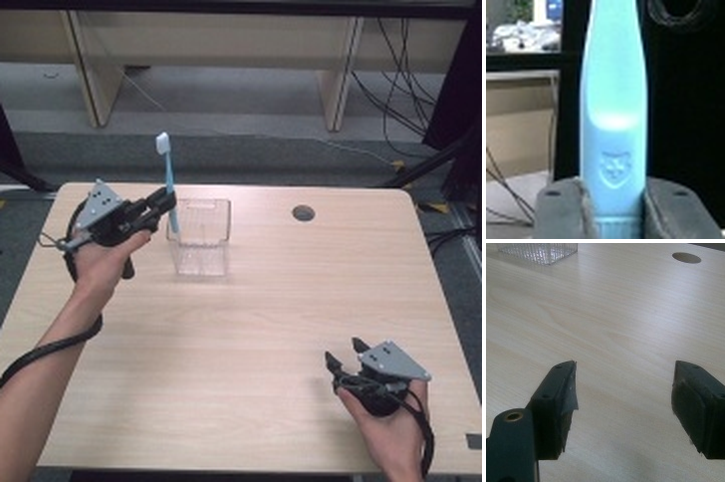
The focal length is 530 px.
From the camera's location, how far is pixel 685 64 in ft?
4.41

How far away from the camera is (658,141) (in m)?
1.42

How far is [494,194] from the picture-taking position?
1.74 m

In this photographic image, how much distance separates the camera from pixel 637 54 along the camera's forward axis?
3.80 inches

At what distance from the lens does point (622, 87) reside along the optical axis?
0.10 m

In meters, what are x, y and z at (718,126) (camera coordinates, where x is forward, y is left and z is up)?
(1.292, -0.270, -0.021)

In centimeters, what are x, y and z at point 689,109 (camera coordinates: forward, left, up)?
(134.6, -20.9, 2.0)

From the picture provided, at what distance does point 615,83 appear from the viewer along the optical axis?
0.10 m

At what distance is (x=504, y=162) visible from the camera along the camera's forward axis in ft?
5.47

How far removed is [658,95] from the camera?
140.9 centimetres

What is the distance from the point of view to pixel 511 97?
1.64 metres

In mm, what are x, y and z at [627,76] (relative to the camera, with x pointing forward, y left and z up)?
(96, -4, 8)
